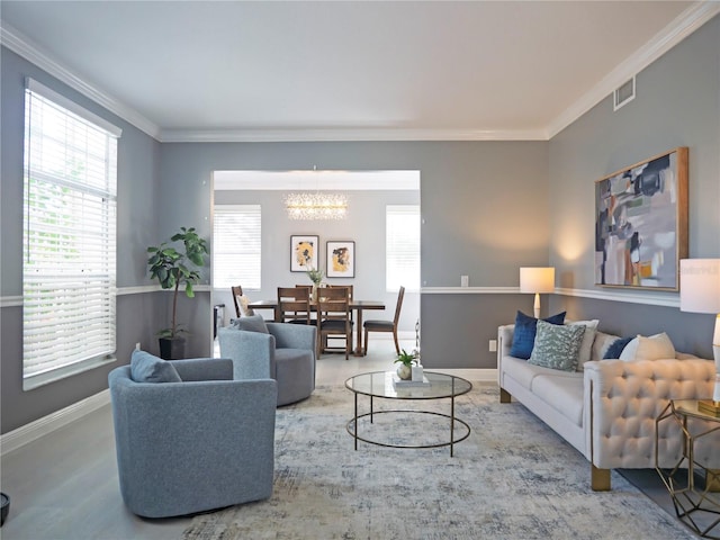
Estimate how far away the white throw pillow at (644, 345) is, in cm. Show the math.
Edge pixels: (619, 356), (676, 352)
Physical span ≈ 32.2 cm
Span in pixels = sqrt((676 - 619)^2 + (356 - 352)^2) = 57 px
Focal length ≈ 490 px
Distance = focal length * physical span / span in pixels = 490 * 32.2 / 57 = 276.8 cm
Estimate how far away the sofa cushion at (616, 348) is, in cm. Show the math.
Edge pixels: (602, 359), (633, 337)
Physical span ≈ 25.3 cm
Span in pixels = sqrt((633 - 602)^2 + (359 - 337)^2) = 38 px
Distance = focal length * physical span / span in pixels = 490 * 25.3 / 38 = 326.2 cm
